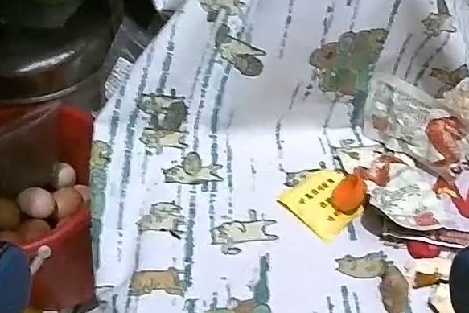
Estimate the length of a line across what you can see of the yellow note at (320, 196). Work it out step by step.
Real size ≈ 5.3 cm
Edge pixels: (304, 180), (348, 224)
Size in pixels = √((348 − 304)² + (224 − 180)²) = 62 px
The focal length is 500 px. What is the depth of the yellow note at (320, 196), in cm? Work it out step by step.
Distance from the camera = focal length × real size ÷ size in pixels = 500 × 5.3 ÷ 62 = 42.7 cm
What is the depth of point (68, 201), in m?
0.62
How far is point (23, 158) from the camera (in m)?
0.58
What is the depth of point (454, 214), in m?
0.39
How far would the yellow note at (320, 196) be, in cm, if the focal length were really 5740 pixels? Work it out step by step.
Distance from the camera = focal length × real size ÷ size in pixels = 5740 × 5.3 ÷ 62 = 490.7 cm
